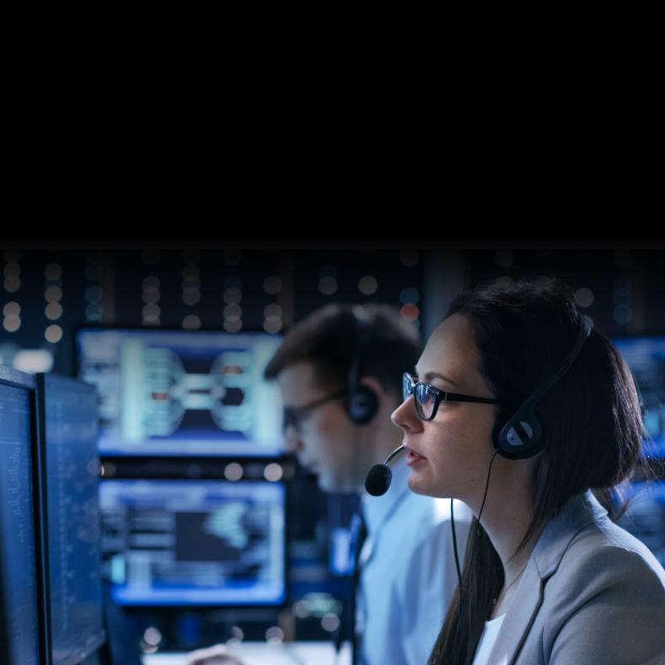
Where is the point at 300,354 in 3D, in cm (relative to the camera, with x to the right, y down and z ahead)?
(-7, 5, 205)

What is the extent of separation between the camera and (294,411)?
2.09 m

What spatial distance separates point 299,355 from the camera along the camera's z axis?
2.06m

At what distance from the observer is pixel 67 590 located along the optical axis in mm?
1388

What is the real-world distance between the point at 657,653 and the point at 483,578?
32cm

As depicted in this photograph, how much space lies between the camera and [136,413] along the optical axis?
7.44 ft

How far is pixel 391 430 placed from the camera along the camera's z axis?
1999 mm

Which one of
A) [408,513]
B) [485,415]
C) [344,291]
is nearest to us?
[485,415]

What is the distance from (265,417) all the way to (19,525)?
1200 millimetres

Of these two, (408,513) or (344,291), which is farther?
(344,291)

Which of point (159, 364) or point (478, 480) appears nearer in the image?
point (478, 480)

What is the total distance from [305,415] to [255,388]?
0.27 m

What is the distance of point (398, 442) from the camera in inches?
78.6

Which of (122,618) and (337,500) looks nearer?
(122,618)

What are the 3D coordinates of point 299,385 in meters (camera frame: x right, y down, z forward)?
(-0.07, 0.11, 2.06)

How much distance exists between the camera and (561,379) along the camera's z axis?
1.15 meters

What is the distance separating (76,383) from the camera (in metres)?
1.46

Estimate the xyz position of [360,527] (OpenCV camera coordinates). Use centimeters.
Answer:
(6, 40, 200)

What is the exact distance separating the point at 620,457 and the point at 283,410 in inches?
49.2

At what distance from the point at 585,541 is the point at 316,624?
165 cm

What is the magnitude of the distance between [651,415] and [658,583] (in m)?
1.47

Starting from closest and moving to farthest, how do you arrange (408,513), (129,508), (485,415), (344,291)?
(485,415) < (408,513) < (129,508) < (344,291)

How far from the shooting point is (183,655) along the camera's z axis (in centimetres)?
232
